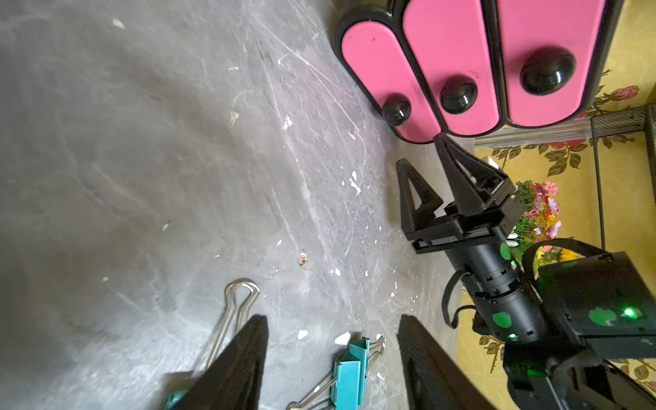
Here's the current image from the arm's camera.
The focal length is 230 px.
lateral delta fingertips to the black knob at pixel <547, 70>
Options: 156 millimetres to the right | 156 millimetres to the left

156 millimetres to the right

Operator here: in the gripper camera, should I jog up or down to aim at the black knob at pixel <547, 70>?
Options: down | up

up

